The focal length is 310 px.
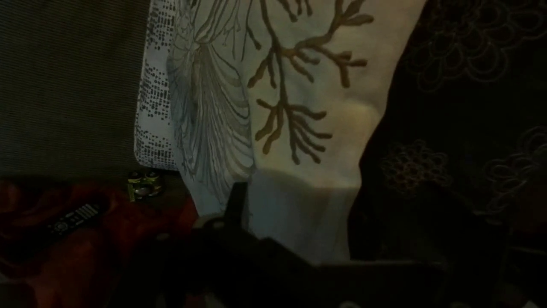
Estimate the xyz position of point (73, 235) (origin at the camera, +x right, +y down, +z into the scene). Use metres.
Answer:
(-0.462, 0.182, 0.717)

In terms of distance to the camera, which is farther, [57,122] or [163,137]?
[57,122]

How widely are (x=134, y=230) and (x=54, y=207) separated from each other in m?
0.176

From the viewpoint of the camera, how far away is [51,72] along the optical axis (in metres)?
0.607

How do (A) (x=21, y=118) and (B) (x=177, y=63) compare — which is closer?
(B) (x=177, y=63)

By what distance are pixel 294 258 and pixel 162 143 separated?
537mm

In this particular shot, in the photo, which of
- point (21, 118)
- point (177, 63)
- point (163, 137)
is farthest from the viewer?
point (21, 118)

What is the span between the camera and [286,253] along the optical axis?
3.60 inches

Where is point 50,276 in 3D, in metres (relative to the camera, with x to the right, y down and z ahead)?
(-0.493, 0.264, 0.686)

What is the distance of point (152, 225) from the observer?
743 mm

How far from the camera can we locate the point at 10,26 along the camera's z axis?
0.556 m

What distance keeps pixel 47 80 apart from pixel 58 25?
0.111 metres

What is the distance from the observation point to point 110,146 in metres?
0.703

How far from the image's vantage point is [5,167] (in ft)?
2.181

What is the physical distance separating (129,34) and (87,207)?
0.396 m

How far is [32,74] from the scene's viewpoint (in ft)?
1.967

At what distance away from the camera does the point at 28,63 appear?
23.23 inches

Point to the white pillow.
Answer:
(307, 123)
